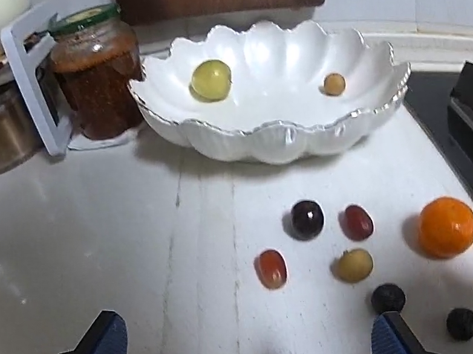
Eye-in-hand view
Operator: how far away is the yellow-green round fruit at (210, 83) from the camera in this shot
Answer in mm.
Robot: 397
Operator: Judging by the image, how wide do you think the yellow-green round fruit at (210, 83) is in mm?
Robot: 45
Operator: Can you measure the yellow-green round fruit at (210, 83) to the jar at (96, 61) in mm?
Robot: 130
